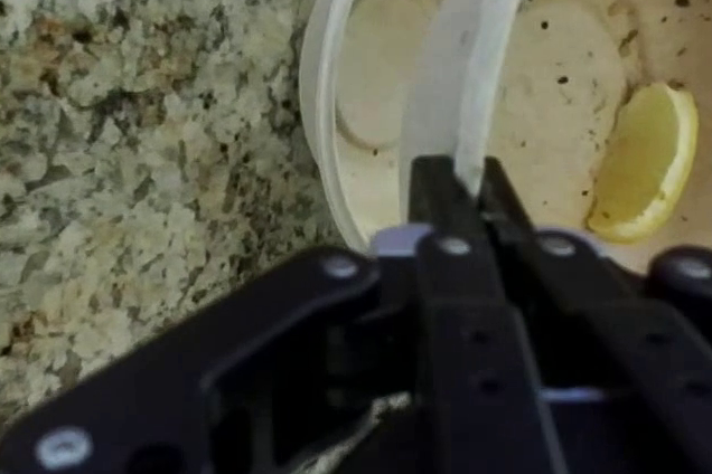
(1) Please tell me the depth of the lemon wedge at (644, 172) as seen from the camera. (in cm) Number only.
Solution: 27.5
